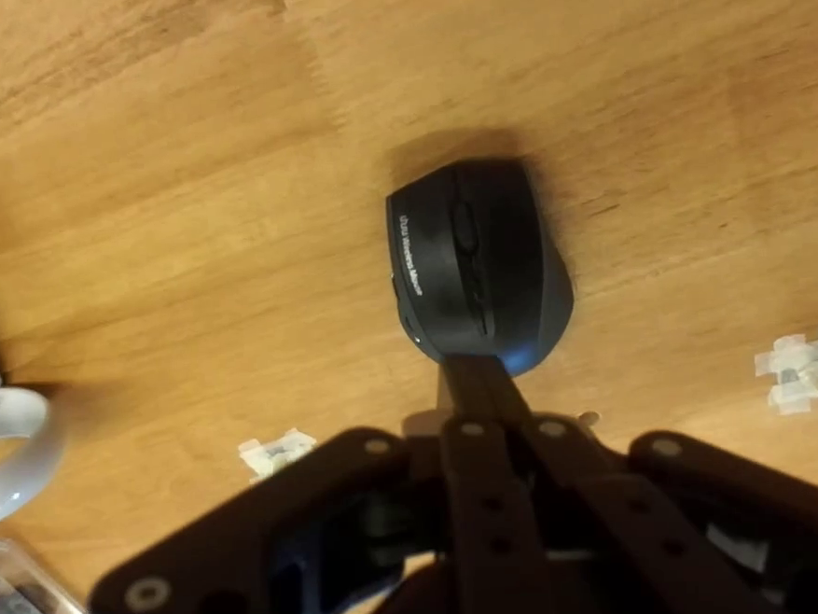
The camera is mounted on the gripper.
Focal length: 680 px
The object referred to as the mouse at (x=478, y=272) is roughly 89 mm long.
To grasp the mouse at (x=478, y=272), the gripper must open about 63 mm.
